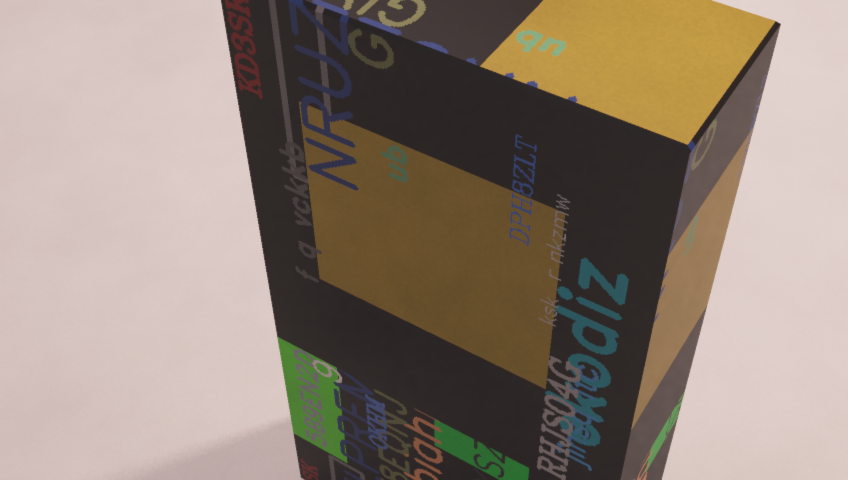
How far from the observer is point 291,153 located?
22.5 cm

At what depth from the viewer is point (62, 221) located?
397mm

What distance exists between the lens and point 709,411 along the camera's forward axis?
0.34 meters

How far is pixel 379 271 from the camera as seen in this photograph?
23.4 centimetres

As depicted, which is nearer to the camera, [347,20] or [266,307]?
[347,20]

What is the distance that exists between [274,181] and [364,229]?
0.074 ft

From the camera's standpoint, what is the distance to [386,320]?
0.24 metres

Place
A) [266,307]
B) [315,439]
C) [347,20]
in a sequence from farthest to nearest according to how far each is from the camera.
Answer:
[266,307], [315,439], [347,20]

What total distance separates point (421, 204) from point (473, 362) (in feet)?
0.14

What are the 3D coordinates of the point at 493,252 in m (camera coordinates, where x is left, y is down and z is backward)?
(-0.013, 0.002, -0.209)

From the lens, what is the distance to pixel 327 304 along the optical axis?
0.834ft

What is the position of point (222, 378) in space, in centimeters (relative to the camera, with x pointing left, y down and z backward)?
(6.2, 4.3, -34.9)

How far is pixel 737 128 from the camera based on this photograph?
0.634ft

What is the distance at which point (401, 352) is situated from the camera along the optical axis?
0.820 ft

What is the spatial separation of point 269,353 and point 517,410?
135 millimetres

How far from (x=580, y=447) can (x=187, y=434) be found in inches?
5.67

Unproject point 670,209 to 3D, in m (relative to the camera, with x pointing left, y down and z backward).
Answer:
(-0.039, -0.005, -0.178)

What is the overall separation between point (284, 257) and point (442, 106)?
7.4cm

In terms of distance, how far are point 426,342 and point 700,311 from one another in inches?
2.28

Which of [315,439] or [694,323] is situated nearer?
[694,323]

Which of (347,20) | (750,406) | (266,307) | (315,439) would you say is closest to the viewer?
(347,20)

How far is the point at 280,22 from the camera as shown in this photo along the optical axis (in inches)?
7.92
